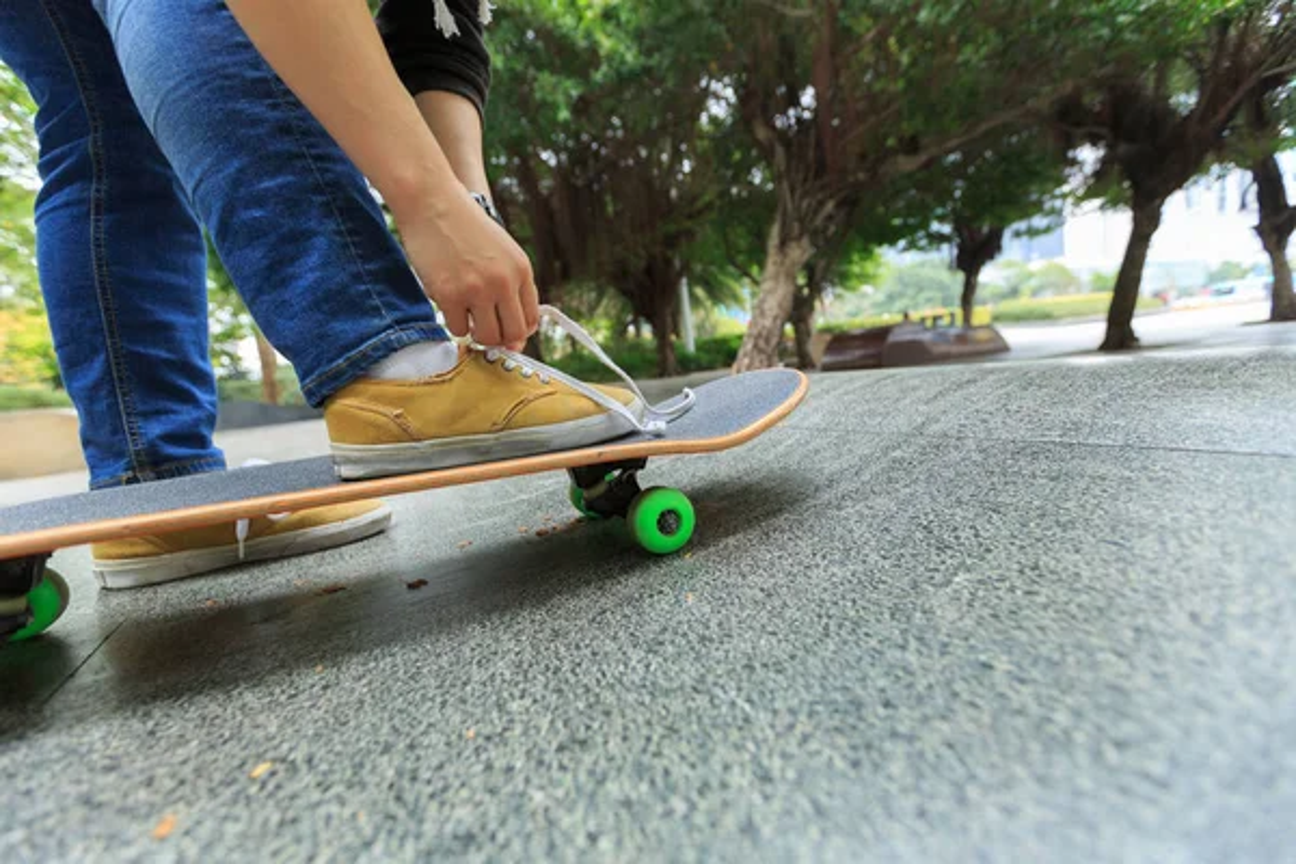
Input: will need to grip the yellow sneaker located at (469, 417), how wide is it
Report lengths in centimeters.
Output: Roughly 9.1 cm.
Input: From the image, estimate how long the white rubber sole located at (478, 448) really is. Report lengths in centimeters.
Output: around 25.2 cm
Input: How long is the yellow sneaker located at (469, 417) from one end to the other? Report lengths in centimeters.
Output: around 25.5 cm
